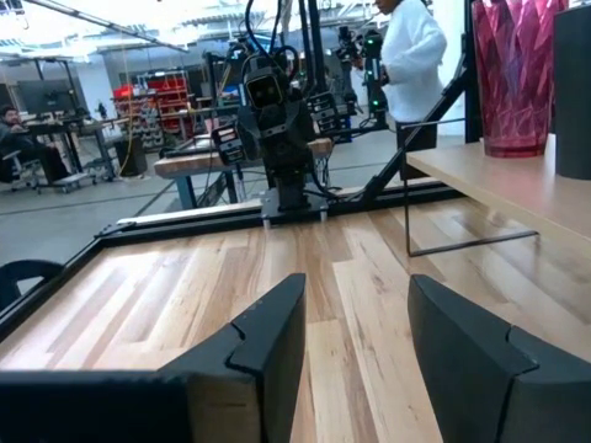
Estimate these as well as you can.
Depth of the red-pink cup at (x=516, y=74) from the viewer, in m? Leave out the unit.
0.385
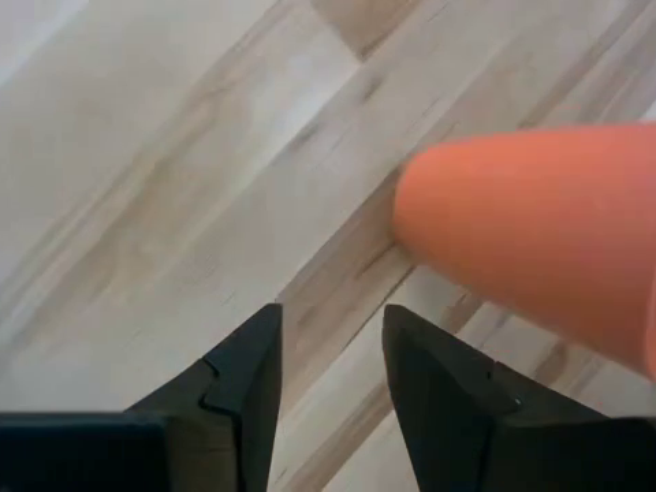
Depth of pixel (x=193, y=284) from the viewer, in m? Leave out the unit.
0.189
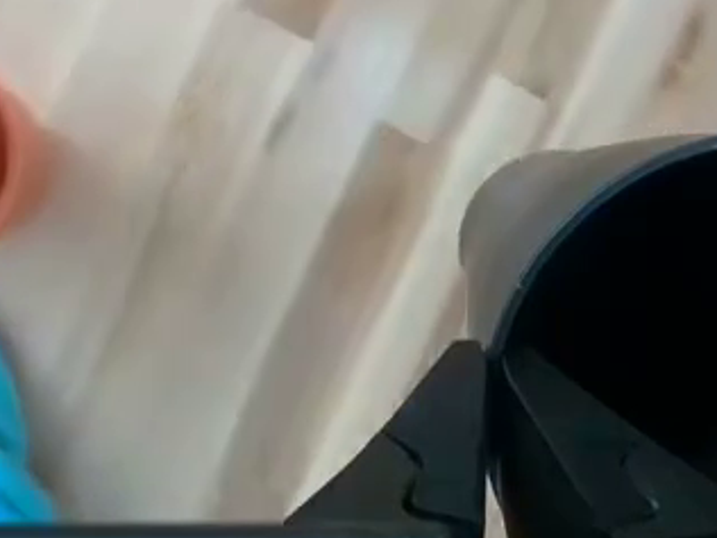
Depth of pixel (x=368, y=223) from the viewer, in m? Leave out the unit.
0.373
